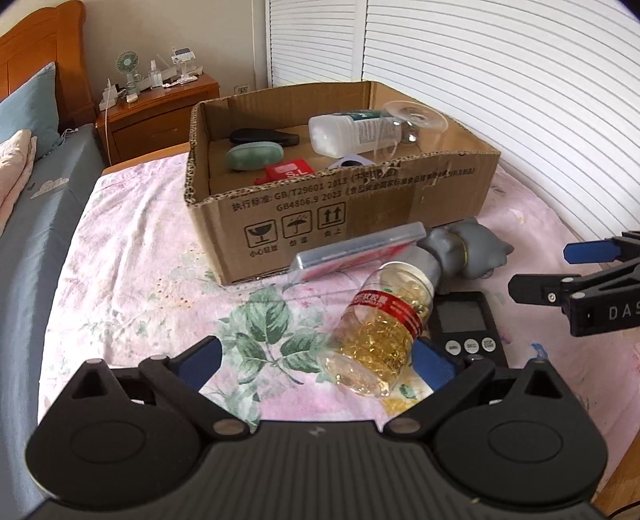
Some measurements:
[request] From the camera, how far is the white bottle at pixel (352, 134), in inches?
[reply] 10.6 inches
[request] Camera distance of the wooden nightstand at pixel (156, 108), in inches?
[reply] 32.4 inches
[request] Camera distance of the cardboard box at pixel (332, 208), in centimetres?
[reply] 19.4 centimetres
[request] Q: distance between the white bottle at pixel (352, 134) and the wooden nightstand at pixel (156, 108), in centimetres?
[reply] 92.0 centimetres
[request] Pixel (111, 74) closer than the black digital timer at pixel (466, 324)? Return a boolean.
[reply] false
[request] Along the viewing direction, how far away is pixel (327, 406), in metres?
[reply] 0.160 metres
